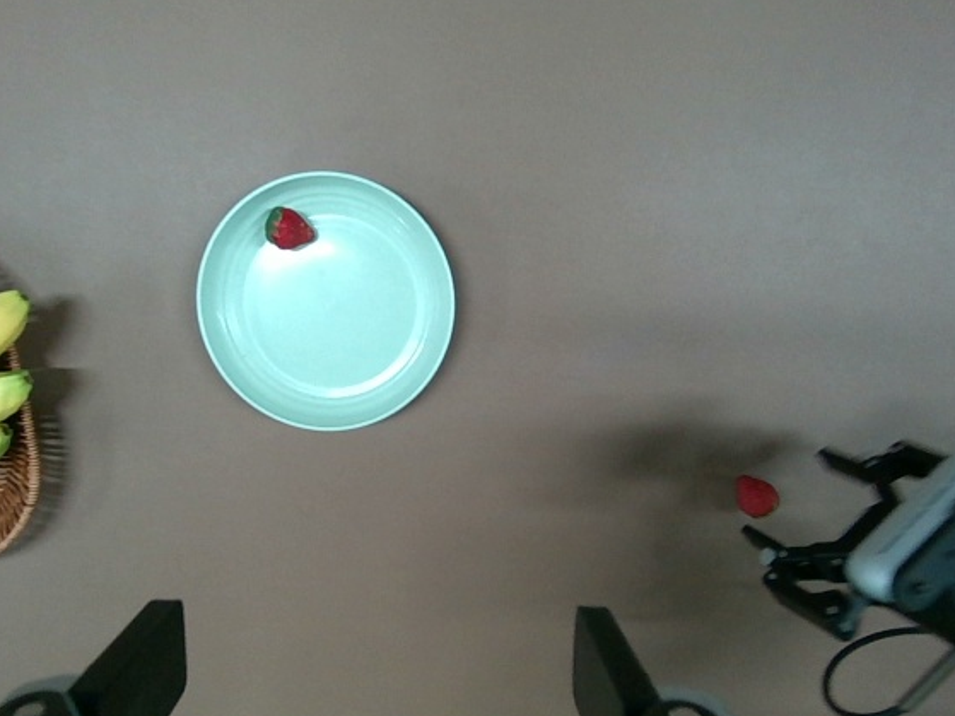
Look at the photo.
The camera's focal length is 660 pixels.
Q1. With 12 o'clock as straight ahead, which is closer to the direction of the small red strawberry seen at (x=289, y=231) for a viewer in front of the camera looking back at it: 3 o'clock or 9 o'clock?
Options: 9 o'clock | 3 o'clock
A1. 3 o'clock

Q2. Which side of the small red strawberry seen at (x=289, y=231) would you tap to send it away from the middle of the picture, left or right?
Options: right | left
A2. right

